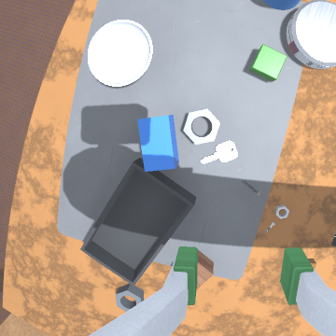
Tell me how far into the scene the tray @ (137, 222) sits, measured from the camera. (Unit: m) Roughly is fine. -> Around 0.40 m.
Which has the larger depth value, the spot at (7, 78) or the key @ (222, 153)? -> The spot at (7, 78).
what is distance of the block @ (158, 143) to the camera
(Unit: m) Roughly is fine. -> Around 0.33 m.
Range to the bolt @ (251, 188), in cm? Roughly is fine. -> Around 36 cm.
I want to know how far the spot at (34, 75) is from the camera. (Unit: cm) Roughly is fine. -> Around 101 cm.
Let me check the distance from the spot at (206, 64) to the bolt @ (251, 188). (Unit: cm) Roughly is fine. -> Around 17 cm.
